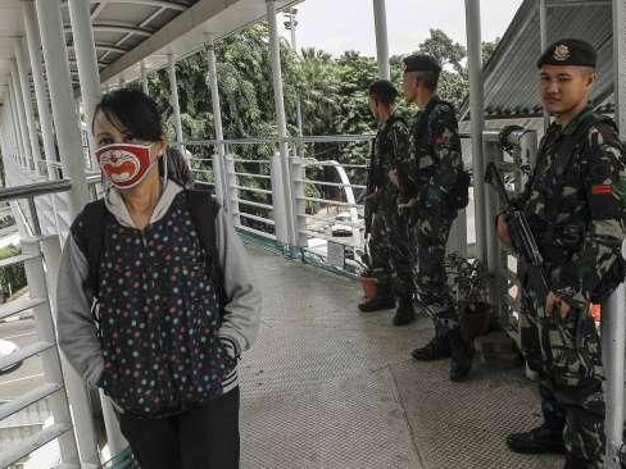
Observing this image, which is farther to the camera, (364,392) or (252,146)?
(252,146)

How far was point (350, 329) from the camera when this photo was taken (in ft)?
12.1

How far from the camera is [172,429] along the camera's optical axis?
1491mm

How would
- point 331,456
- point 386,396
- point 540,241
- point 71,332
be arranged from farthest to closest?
point 386,396 > point 331,456 > point 540,241 > point 71,332

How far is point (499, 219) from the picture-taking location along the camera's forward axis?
205 cm

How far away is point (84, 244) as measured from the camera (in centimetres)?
143

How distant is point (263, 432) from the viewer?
2552mm

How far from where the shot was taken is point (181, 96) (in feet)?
53.1

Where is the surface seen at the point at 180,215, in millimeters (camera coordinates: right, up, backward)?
(-309, 43, -1420)

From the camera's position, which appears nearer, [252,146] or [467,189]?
[467,189]

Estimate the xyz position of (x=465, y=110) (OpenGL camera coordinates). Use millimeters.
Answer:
(1016, 827, -3998)

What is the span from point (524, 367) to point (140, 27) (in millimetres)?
6019

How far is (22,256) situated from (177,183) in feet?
2.73

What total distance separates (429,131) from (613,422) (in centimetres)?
148

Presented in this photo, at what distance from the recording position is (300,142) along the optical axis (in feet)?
16.8

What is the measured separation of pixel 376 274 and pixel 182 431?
2568 mm

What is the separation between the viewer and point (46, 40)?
212 cm

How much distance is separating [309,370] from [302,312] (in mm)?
1011

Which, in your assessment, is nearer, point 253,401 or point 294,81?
point 253,401

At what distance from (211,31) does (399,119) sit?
3.79 m

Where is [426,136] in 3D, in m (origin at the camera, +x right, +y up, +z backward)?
(0.53, 0.46, -2.82)

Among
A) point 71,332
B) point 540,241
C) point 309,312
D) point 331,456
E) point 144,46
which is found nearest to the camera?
point 71,332

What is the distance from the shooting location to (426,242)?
289 cm
